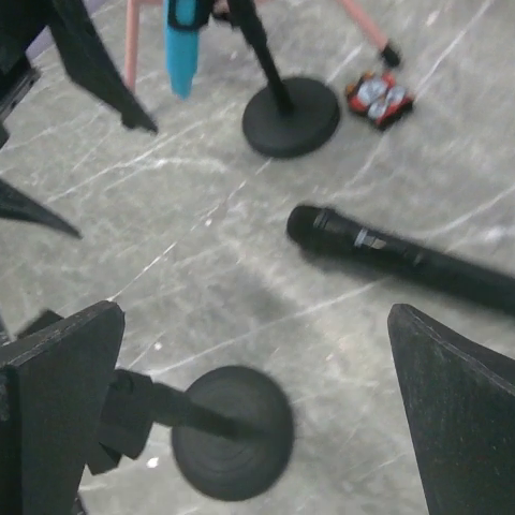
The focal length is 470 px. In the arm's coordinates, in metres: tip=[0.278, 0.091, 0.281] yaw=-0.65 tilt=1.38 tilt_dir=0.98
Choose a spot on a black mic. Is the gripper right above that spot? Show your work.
Black mic: pixel (323, 231)
Spot straight below the gripper: (352, 431)
Gap right in the image ≈ -0.007 m
Gap up in the image ≈ 0.161 m
Image right, in the arm's axes = (cos(yaw), sin(yaw)) = (cos(-0.65), sin(-0.65)) = (0.796, -0.605)
Image up, in the arm's axes = (-sin(yaw), cos(yaw)) = (0.605, 0.796)
Move = gap right × image right + gap up × image up = -0.007 × (0.796, -0.605) + 0.161 × (0.605, 0.796) = (0.092, 0.132) m
Goal = tip + move = (0.278, 0.091) + (0.092, 0.132) = (0.370, 0.223) m
Length of the move = √(0.092² + 0.132²) = 0.161 m
Lined up (within 0.02 m)? 0.161 ≥ 0.02, so no
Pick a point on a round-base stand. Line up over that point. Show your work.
Round-base stand: pixel (285, 134)
Spot straight below the gripper: (352, 431)
Gap right in the image ≈ -0.046 m
Gap up in the image ≈ 0.309 m
Image right, in the arm's axes = (cos(yaw), sin(yaw)) = (cos(-0.65), sin(-0.65)) = (0.796, -0.605)
Image up, in the arm's axes = (-sin(yaw), cos(yaw)) = (0.605, 0.796)
Move = gap right × image right + gap up × image up = -0.046 × (0.796, -0.605) + 0.309 × (0.605, 0.796) = (0.150, 0.274) m
Goal = tip + move = (0.278, 0.091) + (0.150, 0.274) = (0.428, 0.365) m
Length of the move = √(0.150² + 0.274²) = 0.312 m
Lined up before the move (within 0.02 m)? 0.312 ≥ 0.02, so no
